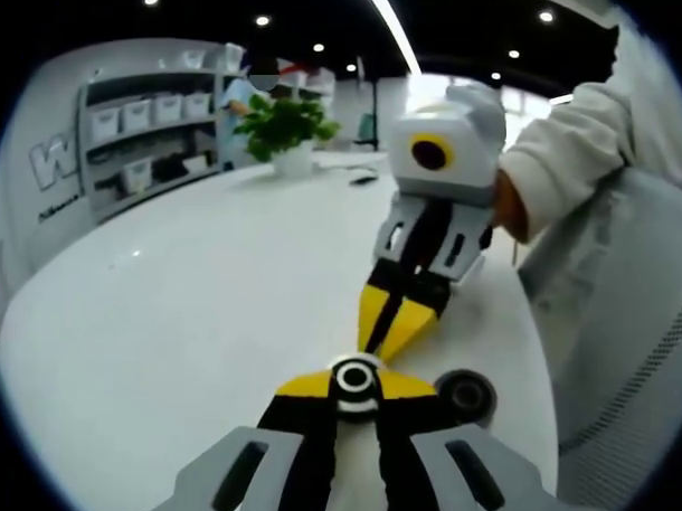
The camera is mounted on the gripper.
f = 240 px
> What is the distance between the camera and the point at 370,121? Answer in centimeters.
183.8
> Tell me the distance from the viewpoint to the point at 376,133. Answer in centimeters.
191.3
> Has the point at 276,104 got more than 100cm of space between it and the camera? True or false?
false
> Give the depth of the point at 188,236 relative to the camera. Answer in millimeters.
358
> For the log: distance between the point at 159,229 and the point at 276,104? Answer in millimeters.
526
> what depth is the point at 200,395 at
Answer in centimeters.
11.7
